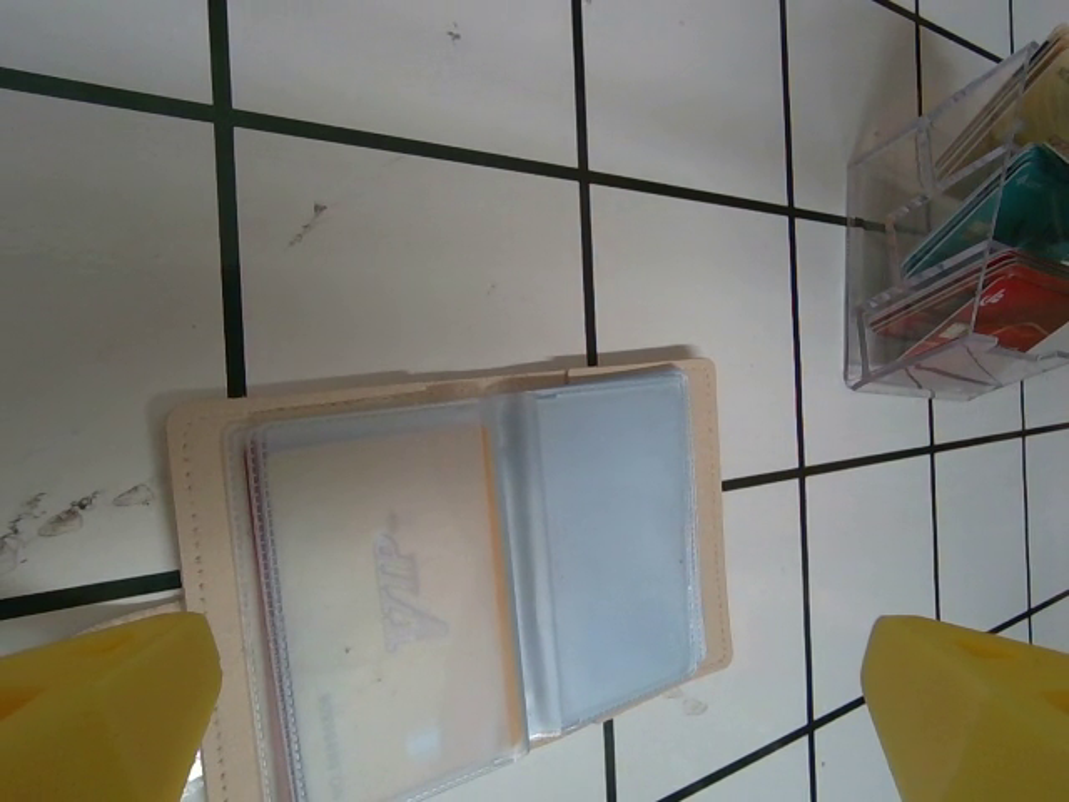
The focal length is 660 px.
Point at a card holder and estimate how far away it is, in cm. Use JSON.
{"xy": [470, 583], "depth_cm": 16.9}
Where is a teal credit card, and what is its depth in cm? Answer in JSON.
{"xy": [1033, 204], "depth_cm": 23.9}
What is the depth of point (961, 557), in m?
0.321
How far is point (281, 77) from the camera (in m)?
0.150
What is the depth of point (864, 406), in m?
0.276
